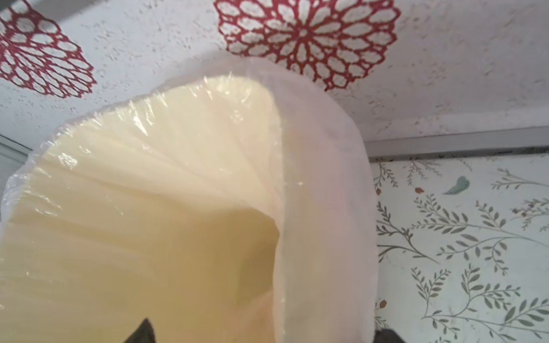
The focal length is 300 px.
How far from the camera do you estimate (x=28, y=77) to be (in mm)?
430

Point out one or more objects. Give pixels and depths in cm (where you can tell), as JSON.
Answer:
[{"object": "plastic liner", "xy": [326, 241]}, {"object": "cream bin", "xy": [165, 203], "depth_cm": 24.7}]

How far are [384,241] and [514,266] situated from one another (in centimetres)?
11.6

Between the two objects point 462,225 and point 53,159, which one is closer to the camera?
point 53,159

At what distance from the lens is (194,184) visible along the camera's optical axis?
0.796ft

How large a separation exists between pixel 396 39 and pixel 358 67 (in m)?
0.046

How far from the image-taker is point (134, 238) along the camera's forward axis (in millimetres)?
241

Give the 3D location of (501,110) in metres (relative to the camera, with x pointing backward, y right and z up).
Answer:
(-0.341, 0.252, 0.063)

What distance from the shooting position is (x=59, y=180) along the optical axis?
20.7cm

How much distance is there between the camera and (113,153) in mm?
214

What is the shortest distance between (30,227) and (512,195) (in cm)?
42.0

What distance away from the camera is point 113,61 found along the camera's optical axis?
14.59 inches

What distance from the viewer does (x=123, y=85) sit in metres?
0.410

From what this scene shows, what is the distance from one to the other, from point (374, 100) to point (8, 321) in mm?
376

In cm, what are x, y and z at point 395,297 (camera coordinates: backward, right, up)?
(-31.4, 12.7, -12.3)

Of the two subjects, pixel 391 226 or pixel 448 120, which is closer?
pixel 391 226

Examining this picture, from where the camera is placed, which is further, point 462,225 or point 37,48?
point 37,48

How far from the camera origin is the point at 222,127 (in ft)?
0.584
